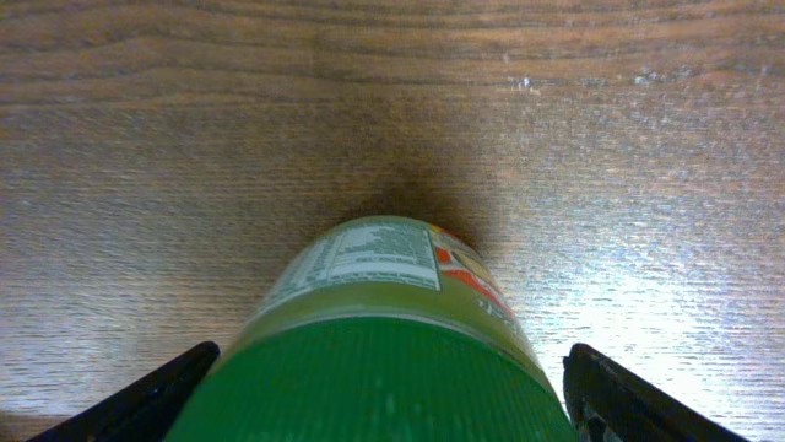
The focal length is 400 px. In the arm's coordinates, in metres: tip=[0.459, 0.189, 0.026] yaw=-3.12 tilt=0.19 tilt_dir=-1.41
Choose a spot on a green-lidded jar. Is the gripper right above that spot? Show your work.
Green-lidded jar: pixel (380, 354)
Going straight down, the gripper lands at: (391, 311)
Offset right in the picture ≈ -0.001 m
Offset up in the picture ≈ 0.019 m (measured parallel to the ground, though from here the point appears below the landing spot)
Picture right, in the arm's axes = (cos(yaw), sin(yaw)) = (cos(-3.12), sin(-3.12)) = (-1.000, -0.022)
Picture up, in the arm's axes = (-sin(yaw), cos(yaw)) = (0.022, -1.000)
Move = offset right × picture right + offset up × picture up = -0.001 × (-1.000, -0.022) + 0.019 × (0.022, -1.000) = (0.001, -0.019) m
New position = tip + move = (0.459, 0.189) + (0.001, -0.019) = (0.460, 0.170) m
Length of the move = √(0.001² + (-0.019)²) = 0.019 m
Lined up (within 0.02 m)? 0.019 < 0.02, so yes
